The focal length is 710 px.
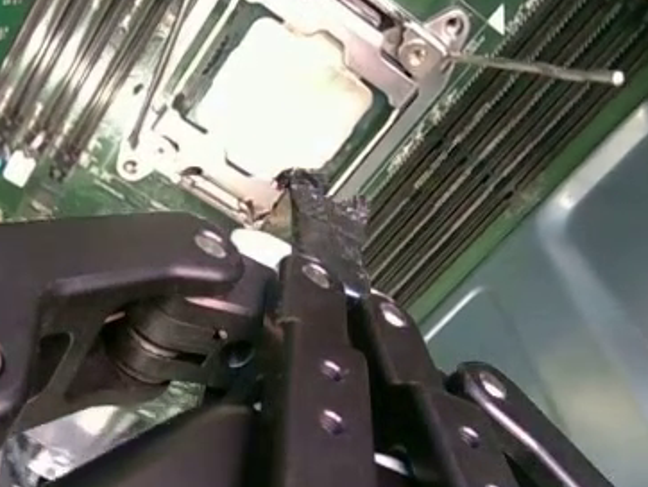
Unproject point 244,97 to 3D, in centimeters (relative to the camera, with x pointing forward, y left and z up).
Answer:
(21.4, 2.4, 4.4)

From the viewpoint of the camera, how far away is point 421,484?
0.088m

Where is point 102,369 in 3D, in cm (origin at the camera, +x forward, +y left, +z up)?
(10.3, 3.3, -1.9)

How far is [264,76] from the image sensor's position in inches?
8.33

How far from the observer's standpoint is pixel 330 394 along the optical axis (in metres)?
0.088

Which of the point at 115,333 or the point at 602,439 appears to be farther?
the point at 602,439

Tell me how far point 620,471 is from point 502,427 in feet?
0.239

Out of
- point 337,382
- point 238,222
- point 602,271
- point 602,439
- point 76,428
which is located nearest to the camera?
point 337,382

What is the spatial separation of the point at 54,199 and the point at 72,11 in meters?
0.064

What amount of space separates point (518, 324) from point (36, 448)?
0.713ft

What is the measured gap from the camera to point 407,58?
0.214m

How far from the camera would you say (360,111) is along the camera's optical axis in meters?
0.219

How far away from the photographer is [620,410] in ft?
0.578

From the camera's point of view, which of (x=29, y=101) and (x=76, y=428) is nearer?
(x=29, y=101)

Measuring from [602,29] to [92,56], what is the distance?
0.491 ft

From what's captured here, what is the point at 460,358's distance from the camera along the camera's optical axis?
239 mm

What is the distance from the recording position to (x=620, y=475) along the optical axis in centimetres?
16.6

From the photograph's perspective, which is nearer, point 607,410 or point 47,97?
point 607,410

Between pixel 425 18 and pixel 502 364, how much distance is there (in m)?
0.105

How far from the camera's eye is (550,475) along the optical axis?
0.344 feet

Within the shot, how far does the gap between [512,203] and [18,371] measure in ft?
0.655

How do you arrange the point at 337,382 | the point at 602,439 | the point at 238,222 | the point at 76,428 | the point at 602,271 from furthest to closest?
the point at 76,428
the point at 238,222
the point at 602,271
the point at 602,439
the point at 337,382

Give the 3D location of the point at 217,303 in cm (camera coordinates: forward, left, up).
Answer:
(10.9, 1.7, -0.9)
